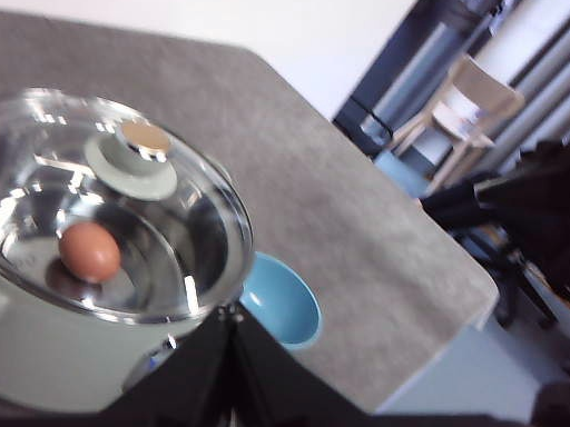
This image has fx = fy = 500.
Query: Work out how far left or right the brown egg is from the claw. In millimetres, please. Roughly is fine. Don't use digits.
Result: one hundred eleven millimetres to the left
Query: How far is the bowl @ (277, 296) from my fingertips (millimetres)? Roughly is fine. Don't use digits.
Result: four hundred thirty-six millimetres
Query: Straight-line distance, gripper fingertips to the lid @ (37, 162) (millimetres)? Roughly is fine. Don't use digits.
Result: three hundred fifty-six millimetres
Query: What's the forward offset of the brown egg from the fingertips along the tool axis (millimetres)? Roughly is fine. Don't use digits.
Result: two hundred fifty-three millimetres
